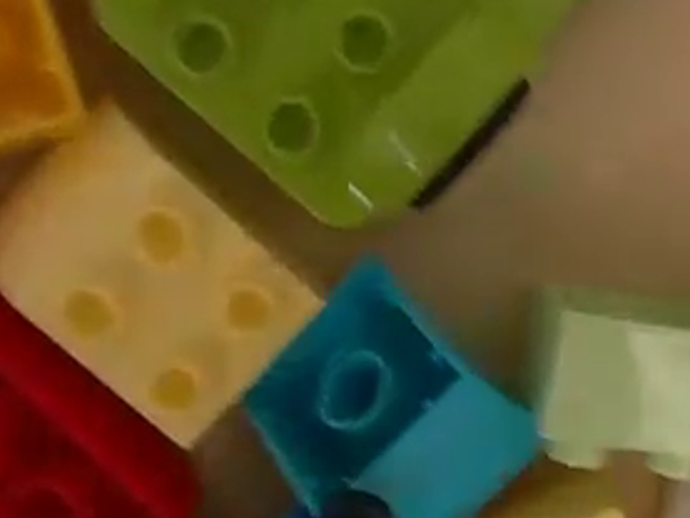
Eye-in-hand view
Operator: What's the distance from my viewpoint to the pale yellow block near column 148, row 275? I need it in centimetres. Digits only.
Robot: 15.3
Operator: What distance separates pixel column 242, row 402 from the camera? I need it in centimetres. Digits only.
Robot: 15.8
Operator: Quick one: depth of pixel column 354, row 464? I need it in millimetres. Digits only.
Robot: 156
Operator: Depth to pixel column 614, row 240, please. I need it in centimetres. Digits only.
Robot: 17.1
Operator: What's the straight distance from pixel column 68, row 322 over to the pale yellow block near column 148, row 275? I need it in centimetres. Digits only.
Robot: 1.4
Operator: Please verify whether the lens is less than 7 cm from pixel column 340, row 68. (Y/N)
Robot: N
